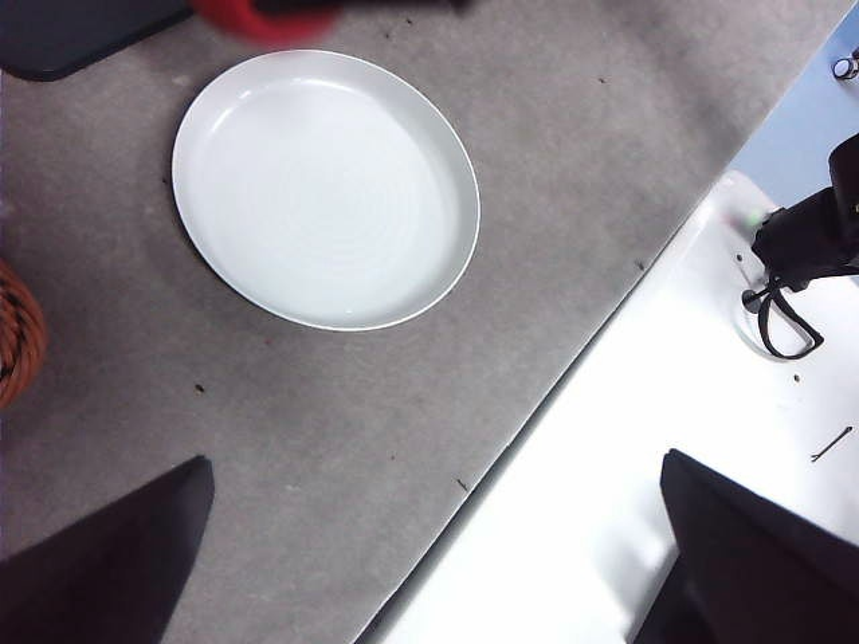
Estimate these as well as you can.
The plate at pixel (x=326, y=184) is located 295 millimetres from the end effector's fingertips.
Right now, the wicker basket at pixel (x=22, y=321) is 217 millimetres from the gripper tips.
